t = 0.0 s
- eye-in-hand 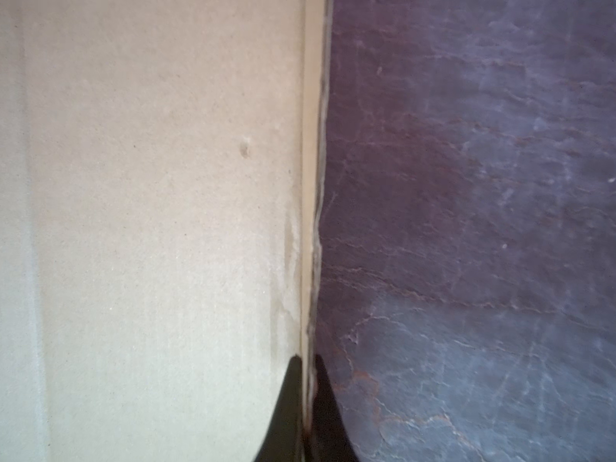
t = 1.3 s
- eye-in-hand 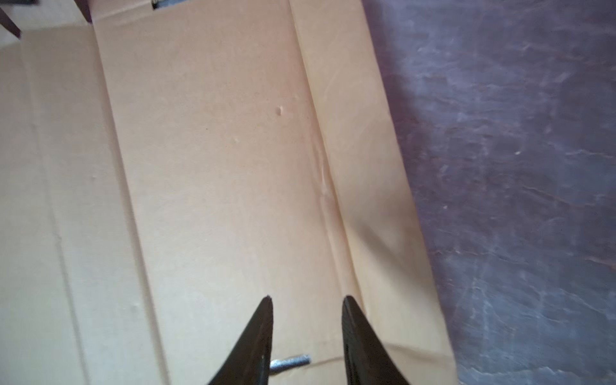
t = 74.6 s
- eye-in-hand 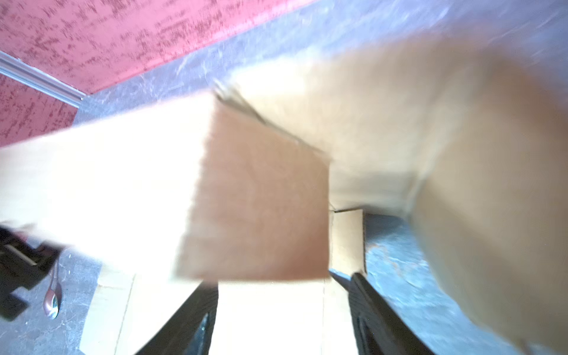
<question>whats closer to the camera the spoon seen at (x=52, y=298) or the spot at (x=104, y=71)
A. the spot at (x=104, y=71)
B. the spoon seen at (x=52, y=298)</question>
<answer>B.</answer>
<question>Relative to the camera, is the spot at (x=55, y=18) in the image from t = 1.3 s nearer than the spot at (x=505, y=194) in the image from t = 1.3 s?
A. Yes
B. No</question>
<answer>B.</answer>
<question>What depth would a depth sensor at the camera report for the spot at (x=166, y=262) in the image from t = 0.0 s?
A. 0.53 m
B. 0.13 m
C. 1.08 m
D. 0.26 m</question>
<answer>B.</answer>
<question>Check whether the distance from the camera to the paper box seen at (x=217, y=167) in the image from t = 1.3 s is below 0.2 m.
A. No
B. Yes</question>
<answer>B.</answer>
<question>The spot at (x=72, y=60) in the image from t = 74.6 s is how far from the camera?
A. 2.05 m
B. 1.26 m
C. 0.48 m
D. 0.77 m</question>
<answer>C.</answer>
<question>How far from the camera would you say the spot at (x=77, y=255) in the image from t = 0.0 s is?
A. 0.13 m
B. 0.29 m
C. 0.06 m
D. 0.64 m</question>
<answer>A.</answer>
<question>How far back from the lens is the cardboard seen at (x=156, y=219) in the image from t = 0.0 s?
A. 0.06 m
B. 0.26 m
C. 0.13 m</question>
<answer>C.</answer>
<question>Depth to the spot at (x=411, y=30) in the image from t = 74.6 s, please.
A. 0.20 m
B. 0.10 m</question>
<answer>A.</answer>
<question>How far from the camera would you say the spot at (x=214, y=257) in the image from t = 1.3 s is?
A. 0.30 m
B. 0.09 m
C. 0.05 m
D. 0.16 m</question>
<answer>D.</answer>
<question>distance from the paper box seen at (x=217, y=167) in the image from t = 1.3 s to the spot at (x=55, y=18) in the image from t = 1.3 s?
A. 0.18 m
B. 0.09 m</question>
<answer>A.</answer>
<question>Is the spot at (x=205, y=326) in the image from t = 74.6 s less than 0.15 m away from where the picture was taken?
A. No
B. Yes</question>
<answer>B.</answer>
